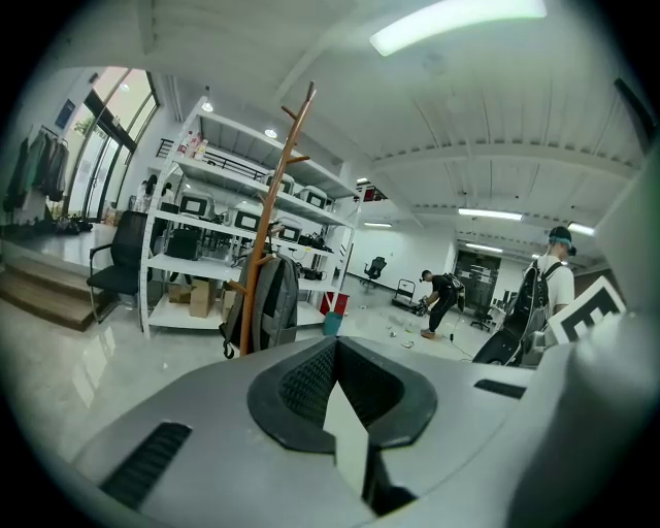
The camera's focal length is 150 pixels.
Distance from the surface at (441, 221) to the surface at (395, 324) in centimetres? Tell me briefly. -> Roughly 359 cm in a straight line.
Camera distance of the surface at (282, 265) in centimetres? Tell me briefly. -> Roughly 49 cm.
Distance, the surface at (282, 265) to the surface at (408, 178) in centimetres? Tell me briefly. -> Roughly 330 cm in a straight line.
